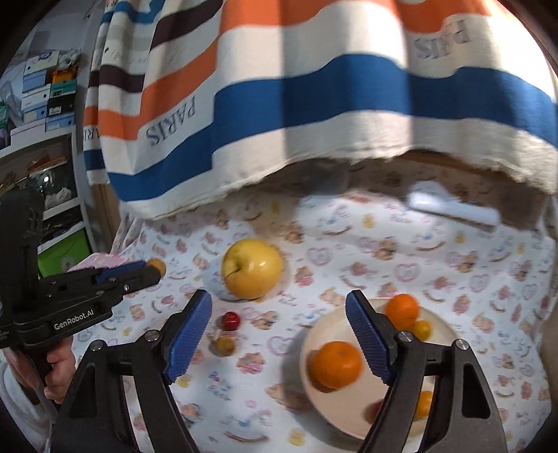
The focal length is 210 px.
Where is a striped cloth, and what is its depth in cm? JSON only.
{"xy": [206, 96], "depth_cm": 24.6}
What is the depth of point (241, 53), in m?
0.165
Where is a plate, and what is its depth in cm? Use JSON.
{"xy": [345, 408], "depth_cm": 14.5}
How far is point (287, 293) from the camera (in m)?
0.327
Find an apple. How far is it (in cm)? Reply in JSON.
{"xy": [253, 266], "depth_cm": 28.6}
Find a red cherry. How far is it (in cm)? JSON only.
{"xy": [231, 320], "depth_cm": 25.4}
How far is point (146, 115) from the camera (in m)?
0.282
